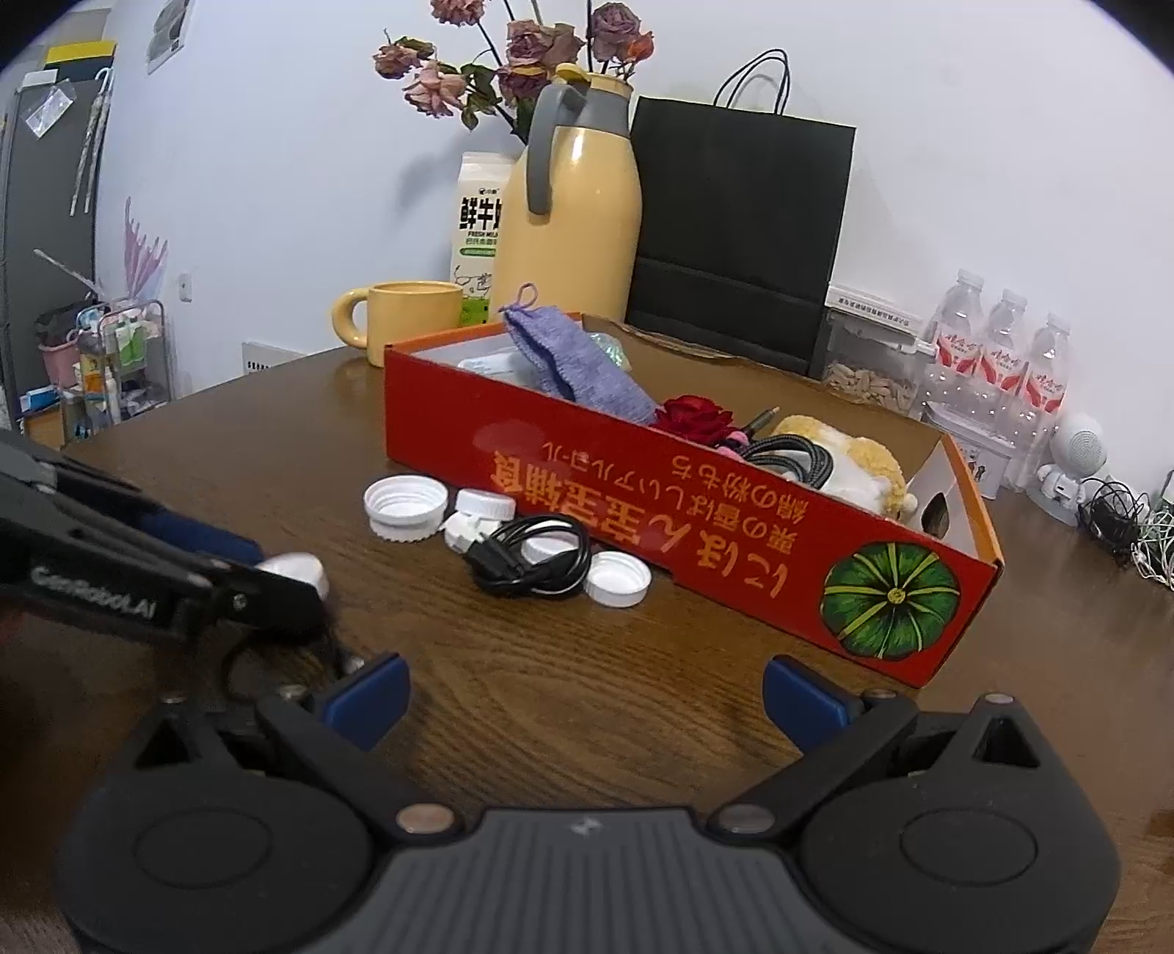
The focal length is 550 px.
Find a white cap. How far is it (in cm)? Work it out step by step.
Position in the image: (617, 577)
Opposite edges: (589, 571), (647, 589)
Span in pixels = sqrt((647 - 589)^2 + (589 - 571)^2) = 61 px
Physical span ≈ 2.7 cm
Depth = focal length * physical span / span in pixels = 550 * 2.7 / 61 = 24.3 cm
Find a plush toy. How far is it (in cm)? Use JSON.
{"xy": [866, 478], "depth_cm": 26.5}
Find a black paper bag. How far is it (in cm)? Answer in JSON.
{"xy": [743, 194], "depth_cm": 47.8}
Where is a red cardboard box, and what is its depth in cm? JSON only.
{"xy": [886, 594], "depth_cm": 20.0}
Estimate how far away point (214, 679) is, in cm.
16.2
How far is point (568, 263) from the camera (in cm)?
45.2
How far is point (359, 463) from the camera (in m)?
0.313
